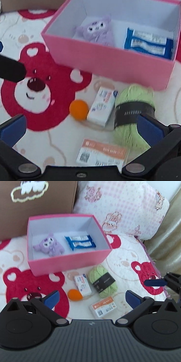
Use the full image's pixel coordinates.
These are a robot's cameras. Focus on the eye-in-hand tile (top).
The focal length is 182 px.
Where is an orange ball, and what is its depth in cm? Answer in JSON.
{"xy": [79, 109], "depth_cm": 35.9}
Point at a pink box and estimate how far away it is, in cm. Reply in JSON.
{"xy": [107, 62], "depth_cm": 36.7}
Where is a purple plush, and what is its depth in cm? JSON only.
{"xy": [95, 30], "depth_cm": 46.4}
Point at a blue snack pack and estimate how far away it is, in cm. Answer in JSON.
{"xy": [149, 44], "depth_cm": 42.3}
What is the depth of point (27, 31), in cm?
58.6
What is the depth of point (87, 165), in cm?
28.7
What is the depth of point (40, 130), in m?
0.372
